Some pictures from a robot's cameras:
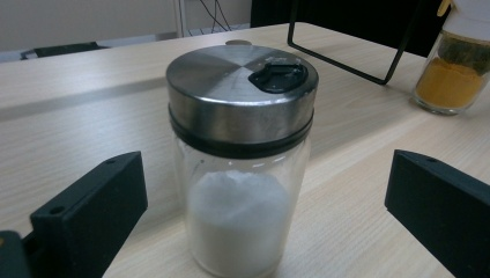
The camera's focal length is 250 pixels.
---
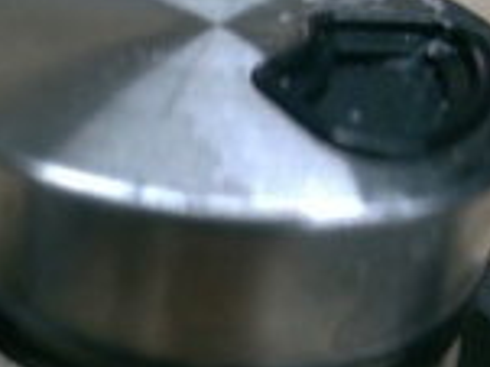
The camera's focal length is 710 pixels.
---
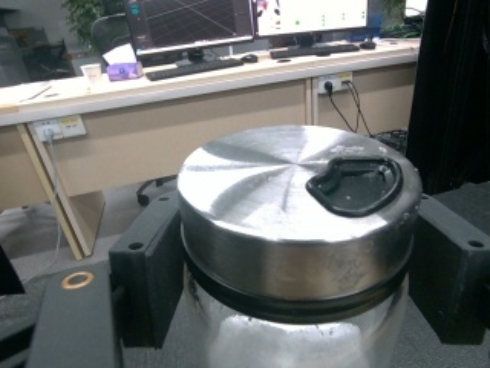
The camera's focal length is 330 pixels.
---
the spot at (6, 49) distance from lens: 178 centimeters
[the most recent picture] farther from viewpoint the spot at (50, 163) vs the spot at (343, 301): the spot at (50, 163)
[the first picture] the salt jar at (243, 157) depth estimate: 10 centimeters
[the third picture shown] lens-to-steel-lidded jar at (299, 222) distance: 6 centimeters
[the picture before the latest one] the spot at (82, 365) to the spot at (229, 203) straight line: 2 centimeters
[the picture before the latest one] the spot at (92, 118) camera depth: 6 centimeters
